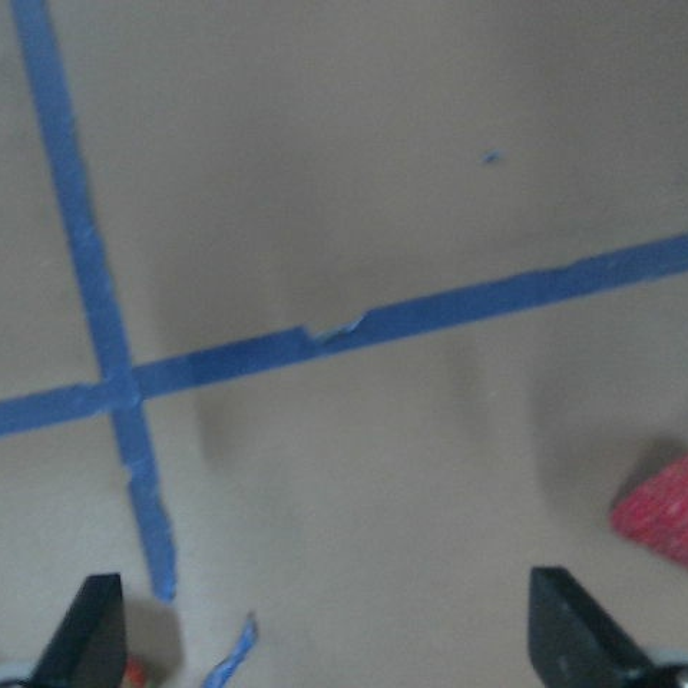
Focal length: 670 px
remaining stroke from the jaw tips to the strawberry at pixel 675,515 (millimetres): 8
the strawberry at pixel 675,515 L-R distance from jaws (millimetres; count right as positive): 89
wrist image vertical delta from the gripper axis to the strawberry at pixel 675,515 (millimetres; positive means up): 15
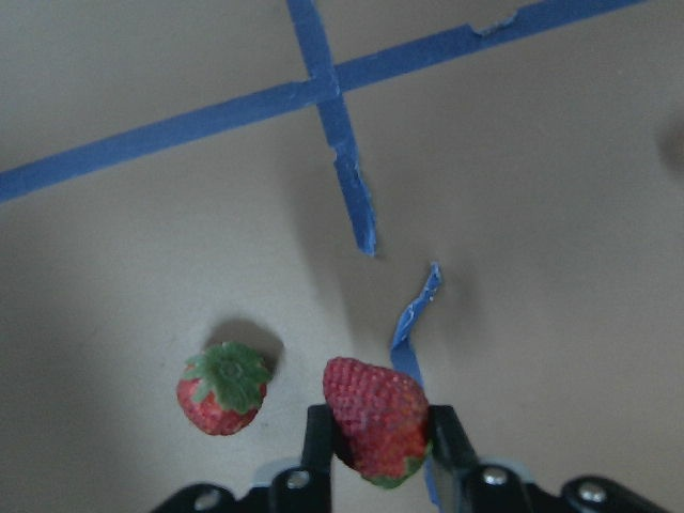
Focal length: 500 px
remaining stroke from the jaw tips to the strawberry at pixel 221,385 (millimetres): 6
the strawberry at pixel 221,385 L-R distance from jaws (millimetres; use signs: + is right): -53
wrist image vertical delta from the gripper axis to the strawberry at pixel 221,385 (millimetres; count up as positive): 15
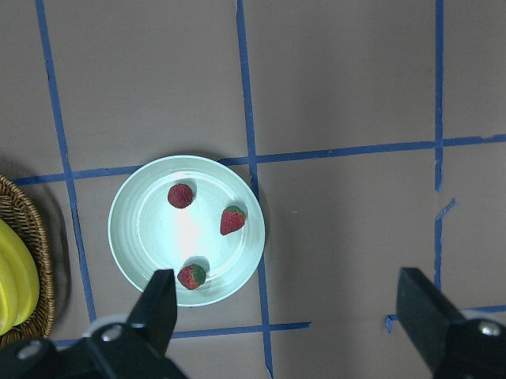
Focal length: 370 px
remaining stroke from the jaw tips to the strawberry at pixel 232,216 (millimetres): 287
the strawberry at pixel 232,216 L-R distance from jaws (millimetres; positive means right): -50
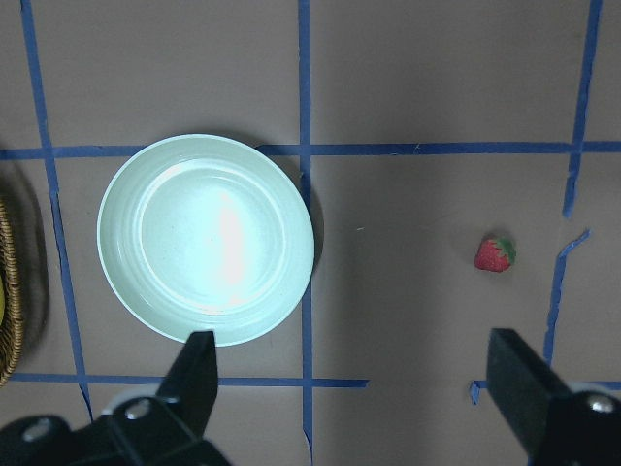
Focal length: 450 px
remaining stroke from the jaw tips to the plate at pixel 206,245 (millimetres): 264
the strawberry L-R distance from jaws (millimetres; count right as positive): 138
